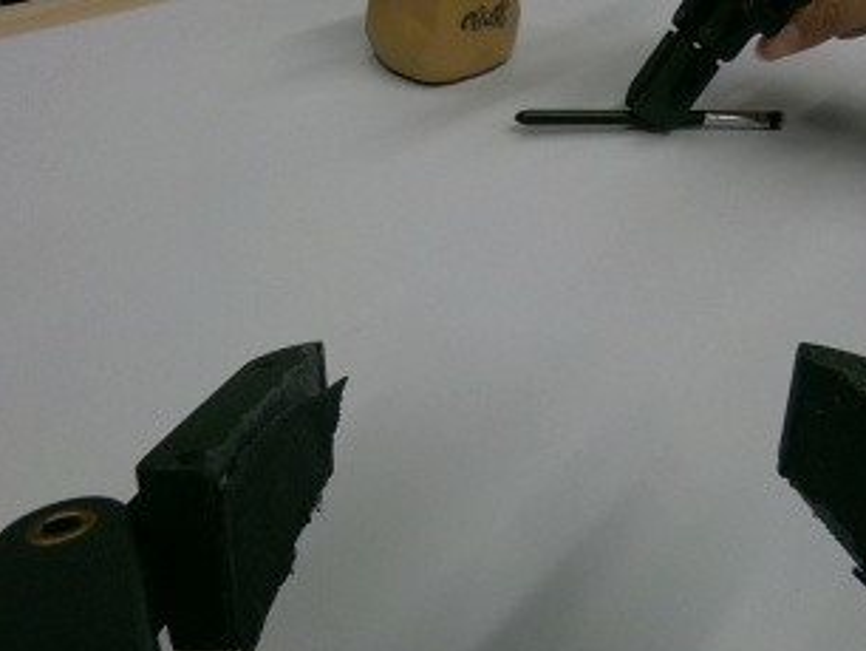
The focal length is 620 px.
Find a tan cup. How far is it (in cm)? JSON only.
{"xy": [445, 38], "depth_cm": 30.9}
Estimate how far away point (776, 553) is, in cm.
17.7
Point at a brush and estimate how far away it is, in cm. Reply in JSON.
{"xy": [575, 117], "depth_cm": 30.7}
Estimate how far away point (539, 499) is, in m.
0.181
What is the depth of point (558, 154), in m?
0.299
